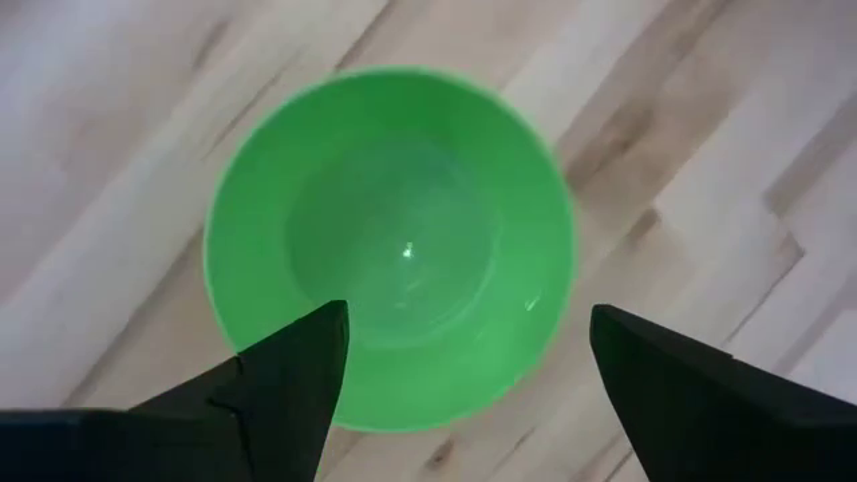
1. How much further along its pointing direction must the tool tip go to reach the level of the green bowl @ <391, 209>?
Roughly 8 cm ahead of the tips.
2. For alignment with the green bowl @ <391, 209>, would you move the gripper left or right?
From what I can see, left.
